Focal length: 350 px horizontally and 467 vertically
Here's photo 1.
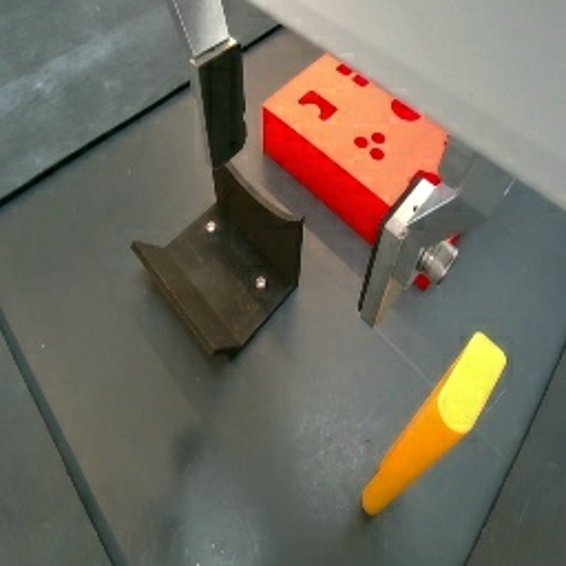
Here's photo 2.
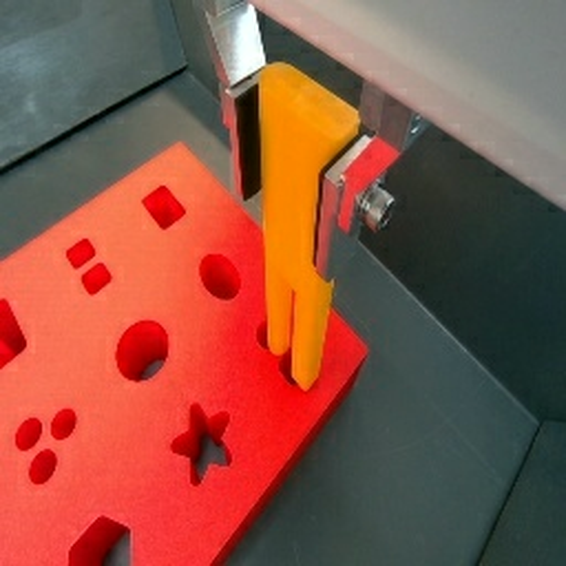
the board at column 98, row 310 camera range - 25 cm
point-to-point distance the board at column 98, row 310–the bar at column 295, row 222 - 18 cm
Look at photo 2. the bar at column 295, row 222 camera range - 15 cm
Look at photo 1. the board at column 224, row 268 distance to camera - 35 cm
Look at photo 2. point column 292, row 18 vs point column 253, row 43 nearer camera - point column 292, row 18
